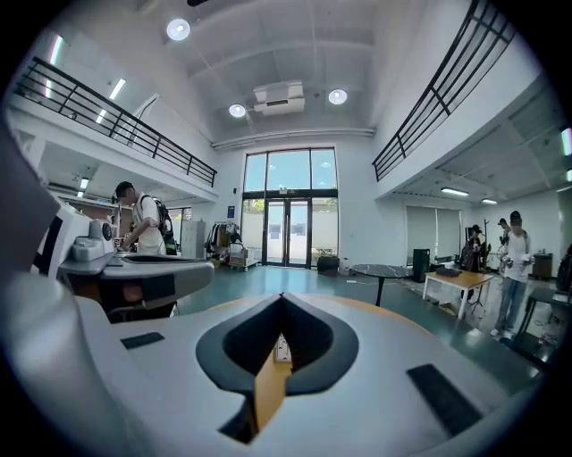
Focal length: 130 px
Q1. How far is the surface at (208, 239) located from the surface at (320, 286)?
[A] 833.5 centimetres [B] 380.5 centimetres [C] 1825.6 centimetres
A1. B

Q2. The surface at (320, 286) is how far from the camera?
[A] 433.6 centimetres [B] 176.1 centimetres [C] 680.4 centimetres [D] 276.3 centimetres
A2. D

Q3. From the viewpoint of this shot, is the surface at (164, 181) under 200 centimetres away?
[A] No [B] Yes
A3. A

